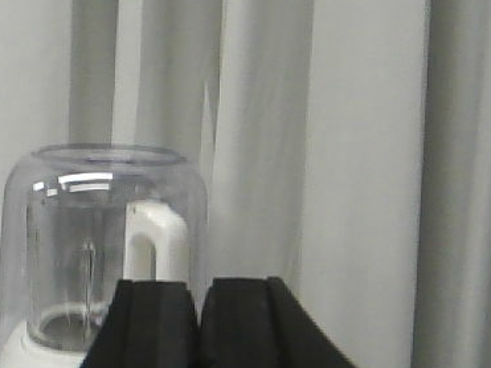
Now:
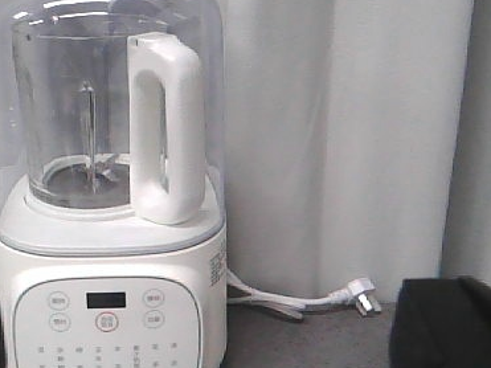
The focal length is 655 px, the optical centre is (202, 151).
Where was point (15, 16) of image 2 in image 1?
[33, 186]
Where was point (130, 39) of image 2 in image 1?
[128, 207]
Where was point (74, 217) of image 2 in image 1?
[65, 360]
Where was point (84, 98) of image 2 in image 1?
[84, 255]
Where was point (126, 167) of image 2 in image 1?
hidden
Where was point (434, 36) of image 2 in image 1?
[390, 210]
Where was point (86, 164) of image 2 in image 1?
[82, 314]
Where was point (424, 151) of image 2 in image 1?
[385, 312]
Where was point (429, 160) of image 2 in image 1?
[390, 321]
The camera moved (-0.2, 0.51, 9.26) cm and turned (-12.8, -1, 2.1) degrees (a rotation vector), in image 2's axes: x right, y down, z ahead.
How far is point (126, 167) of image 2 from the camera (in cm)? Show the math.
In image 1: hidden, so can't triangulate
Depth by eye ≈ 55.8 cm
